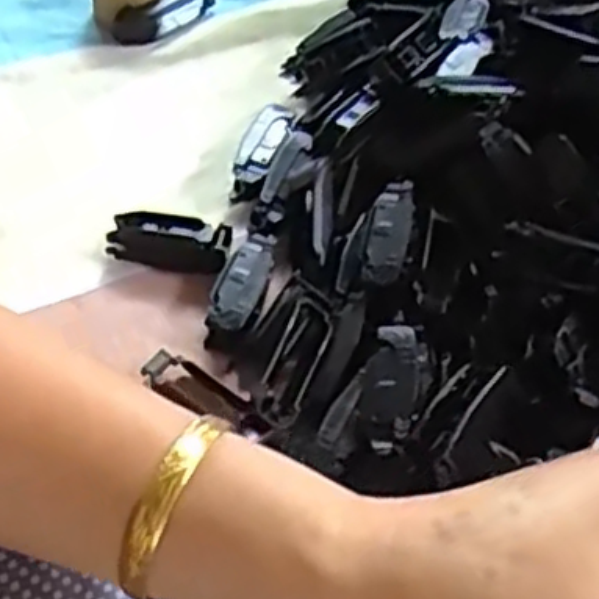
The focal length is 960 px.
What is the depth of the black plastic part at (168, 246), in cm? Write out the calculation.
Opposite edges: (107, 233), (229, 250)
Actual size ≈ 4.9 cm
Apparent size = √((229 - 107)² + (250 - 233)²) = 123 px
Distance = focal length · actual size / apparent size = 960 · 4.9 / 123 = 38.2 cm
